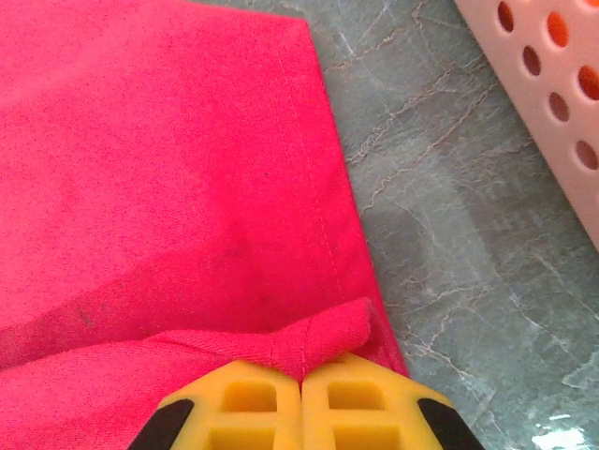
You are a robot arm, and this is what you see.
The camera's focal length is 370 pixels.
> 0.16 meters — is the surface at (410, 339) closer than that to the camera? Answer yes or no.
yes
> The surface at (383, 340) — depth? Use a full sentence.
Relative to the camera, the surface at (383, 340) sits at a depth of 0.116 meters.
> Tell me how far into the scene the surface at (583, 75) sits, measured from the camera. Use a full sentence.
The range from the camera to the surface at (583, 75) is 0.085 meters.
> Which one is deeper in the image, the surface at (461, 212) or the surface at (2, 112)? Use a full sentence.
When the surface at (2, 112) and the surface at (461, 212) are compared by camera distance, the farther is the surface at (2, 112).
